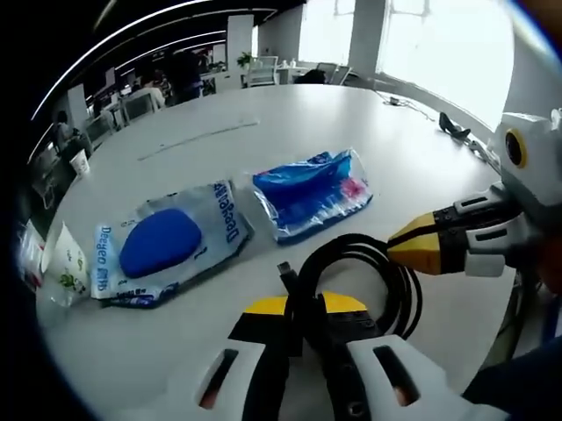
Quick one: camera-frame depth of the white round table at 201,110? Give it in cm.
49.9 cm
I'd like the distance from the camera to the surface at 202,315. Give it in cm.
12.3 cm
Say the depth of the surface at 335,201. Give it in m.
0.210 m
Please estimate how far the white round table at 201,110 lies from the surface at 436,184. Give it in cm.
70.4 cm
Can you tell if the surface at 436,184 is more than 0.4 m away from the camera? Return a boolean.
false
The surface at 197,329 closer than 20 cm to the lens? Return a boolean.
true
